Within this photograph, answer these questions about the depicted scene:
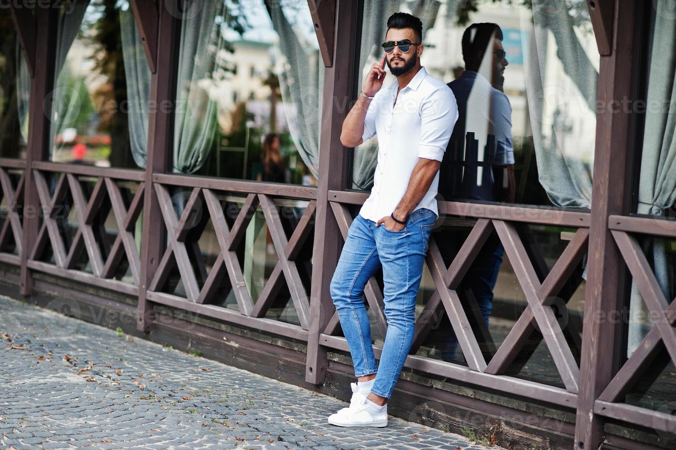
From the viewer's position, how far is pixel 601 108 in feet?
12.4

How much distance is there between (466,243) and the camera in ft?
14.4

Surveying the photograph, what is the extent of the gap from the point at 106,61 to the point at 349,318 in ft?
13.1

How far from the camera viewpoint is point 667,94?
12.3 feet

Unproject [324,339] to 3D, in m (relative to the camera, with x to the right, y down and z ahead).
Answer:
(-0.08, 0.69, 5.00)

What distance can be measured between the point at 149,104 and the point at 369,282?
2.55 metres

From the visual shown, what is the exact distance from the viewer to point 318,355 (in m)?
5.04

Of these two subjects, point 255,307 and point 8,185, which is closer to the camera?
point 255,307

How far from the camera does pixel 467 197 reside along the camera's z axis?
456 centimetres

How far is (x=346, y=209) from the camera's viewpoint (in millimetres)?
5008

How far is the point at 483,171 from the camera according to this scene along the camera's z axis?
14.9 ft

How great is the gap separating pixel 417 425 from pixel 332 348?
0.79m

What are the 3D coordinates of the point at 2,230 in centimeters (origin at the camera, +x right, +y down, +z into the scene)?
(-333, 6, 824)

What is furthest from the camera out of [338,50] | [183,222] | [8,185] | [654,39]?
[8,185]

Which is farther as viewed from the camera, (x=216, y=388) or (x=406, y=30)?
(x=216, y=388)

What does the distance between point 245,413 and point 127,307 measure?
245 centimetres

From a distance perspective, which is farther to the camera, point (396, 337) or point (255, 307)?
point (255, 307)

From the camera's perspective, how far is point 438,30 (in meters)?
4.83

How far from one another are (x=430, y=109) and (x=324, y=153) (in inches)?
41.6

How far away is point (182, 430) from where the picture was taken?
4.17 meters

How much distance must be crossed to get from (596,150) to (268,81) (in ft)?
11.2

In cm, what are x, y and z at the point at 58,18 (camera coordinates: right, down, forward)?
(-253, -187, 752)

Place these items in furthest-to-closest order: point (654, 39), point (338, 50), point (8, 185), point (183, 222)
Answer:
point (8, 185), point (183, 222), point (338, 50), point (654, 39)
